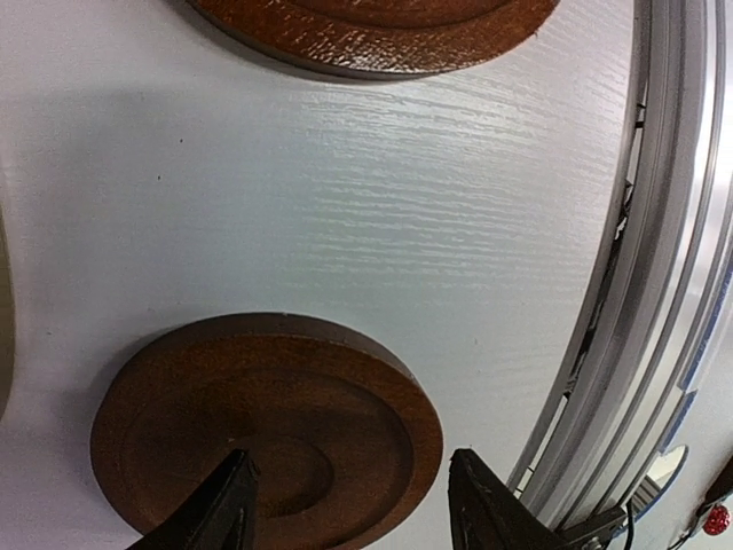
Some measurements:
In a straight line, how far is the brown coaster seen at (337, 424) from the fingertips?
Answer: 1.4 centimetres
